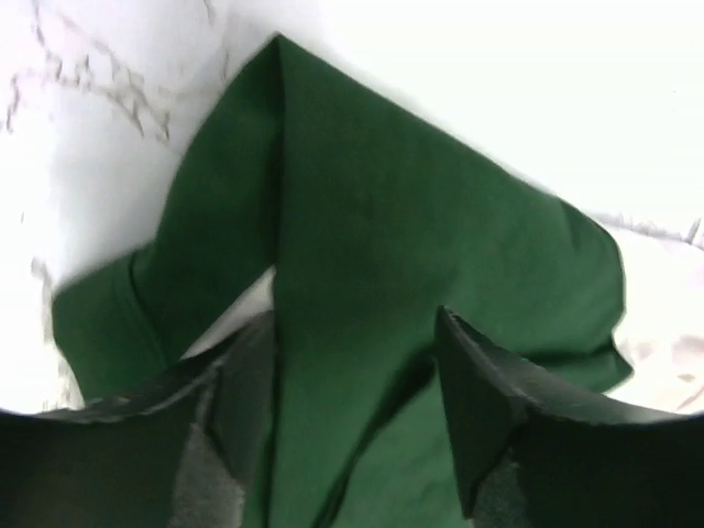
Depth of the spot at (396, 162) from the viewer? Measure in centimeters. 15.0
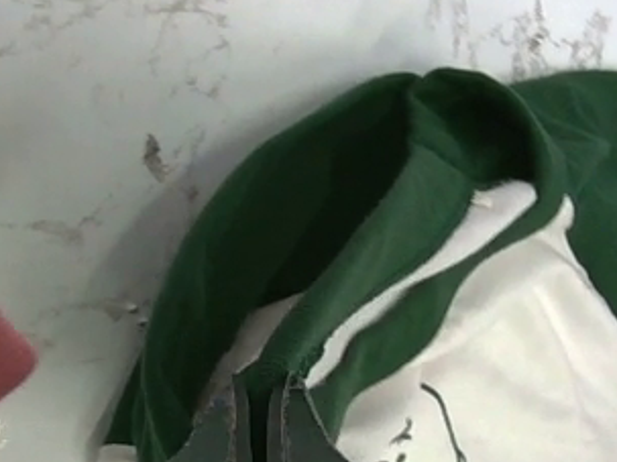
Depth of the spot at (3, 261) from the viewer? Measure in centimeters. 22.4
